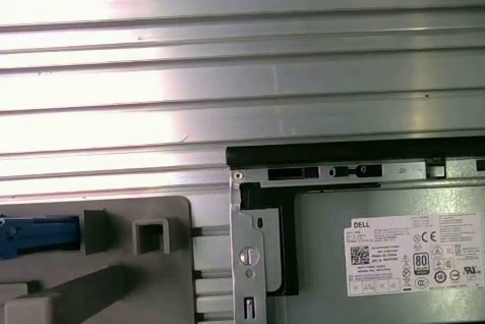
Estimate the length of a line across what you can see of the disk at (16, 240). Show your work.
True span ≈ 2.4 cm
Opposite edges: (15, 218), (18, 256)
Span in the image = sqrt((18 - 15)^2 + (256 - 218)^2) = 38 px
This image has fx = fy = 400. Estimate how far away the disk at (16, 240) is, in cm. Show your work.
Depth = focal length * true span / span in the image = 400 * 2.4 / 38 = 25.3 cm
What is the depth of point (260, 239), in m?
0.21
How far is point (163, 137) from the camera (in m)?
0.38
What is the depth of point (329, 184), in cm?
21.2
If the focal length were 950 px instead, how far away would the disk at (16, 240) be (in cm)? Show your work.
Depth = focal length * true span / span in the image = 950 * 2.4 / 38 = 60.0 cm
